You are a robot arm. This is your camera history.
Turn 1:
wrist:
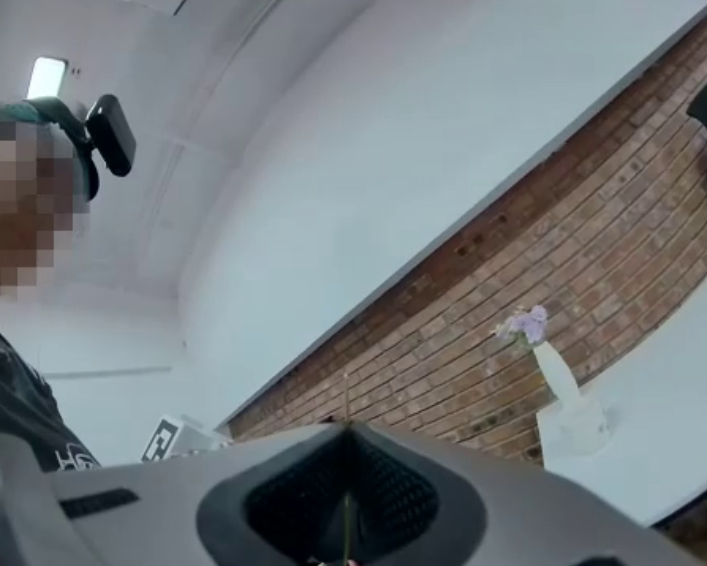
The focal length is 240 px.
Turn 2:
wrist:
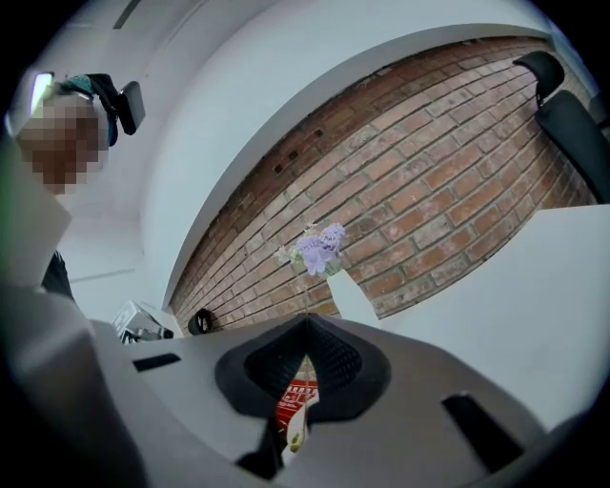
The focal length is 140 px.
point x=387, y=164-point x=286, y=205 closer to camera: point x=387, y=164
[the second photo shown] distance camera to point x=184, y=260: 0.80 meters
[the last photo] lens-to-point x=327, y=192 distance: 0.44 meters
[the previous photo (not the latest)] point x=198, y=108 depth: 1.35 meters
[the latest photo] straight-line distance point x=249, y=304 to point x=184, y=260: 0.59 meters
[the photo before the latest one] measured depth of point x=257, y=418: 1.55 meters
